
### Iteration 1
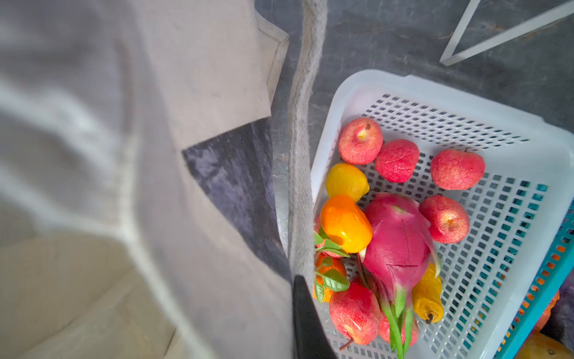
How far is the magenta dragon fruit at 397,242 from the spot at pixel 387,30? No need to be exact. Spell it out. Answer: twenty-seven centimetres

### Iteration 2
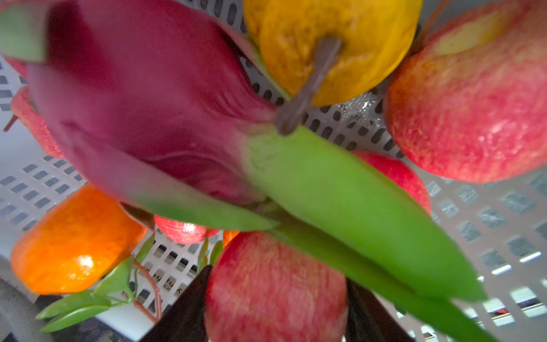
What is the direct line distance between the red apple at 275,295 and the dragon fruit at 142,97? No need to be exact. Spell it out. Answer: seven centimetres
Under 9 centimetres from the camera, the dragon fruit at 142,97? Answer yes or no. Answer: yes

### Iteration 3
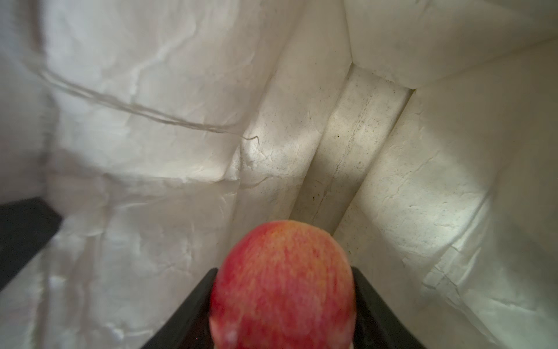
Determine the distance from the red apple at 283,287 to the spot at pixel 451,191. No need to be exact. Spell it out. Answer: seventeen centimetres
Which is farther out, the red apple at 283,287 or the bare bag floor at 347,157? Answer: the bare bag floor
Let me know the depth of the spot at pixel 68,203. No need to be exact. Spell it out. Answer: eight centimetres
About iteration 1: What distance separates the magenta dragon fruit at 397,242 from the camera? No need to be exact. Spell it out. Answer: twenty-three centimetres

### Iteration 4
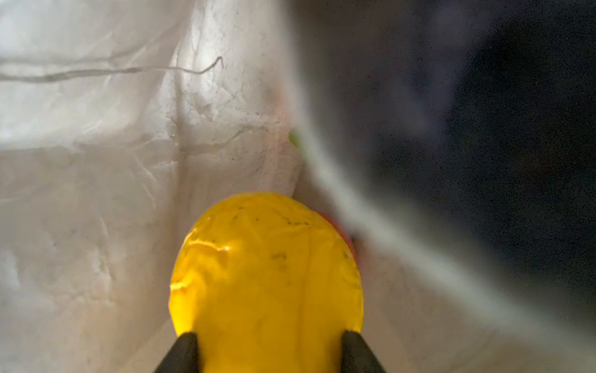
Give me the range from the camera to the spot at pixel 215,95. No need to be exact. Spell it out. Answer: seventeen centimetres
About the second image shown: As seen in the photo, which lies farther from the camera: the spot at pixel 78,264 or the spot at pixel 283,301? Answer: the spot at pixel 78,264
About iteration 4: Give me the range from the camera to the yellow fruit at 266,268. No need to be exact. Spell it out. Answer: ten centimetres
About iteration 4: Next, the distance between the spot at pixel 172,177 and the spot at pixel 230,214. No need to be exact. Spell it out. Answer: seven centimetres
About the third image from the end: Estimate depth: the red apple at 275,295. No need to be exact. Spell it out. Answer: six centimetres
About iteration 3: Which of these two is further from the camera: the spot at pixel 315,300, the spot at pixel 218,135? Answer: the spot at pixel 218,135
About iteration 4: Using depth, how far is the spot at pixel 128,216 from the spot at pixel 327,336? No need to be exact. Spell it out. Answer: nine centimetres
